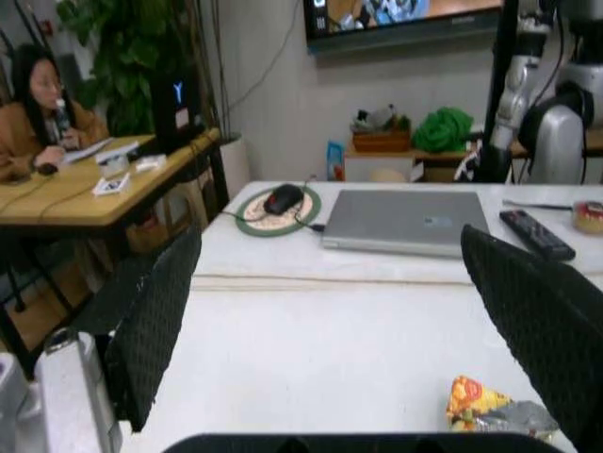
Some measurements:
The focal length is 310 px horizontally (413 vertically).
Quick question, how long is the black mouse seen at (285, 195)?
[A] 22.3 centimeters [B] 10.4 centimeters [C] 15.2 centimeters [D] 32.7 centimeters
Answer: [B] 10.4 centimeters
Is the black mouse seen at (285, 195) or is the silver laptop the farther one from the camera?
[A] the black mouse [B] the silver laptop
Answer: [A] the black mouse
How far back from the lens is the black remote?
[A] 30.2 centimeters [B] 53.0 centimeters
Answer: [B] 53.0 centimeters
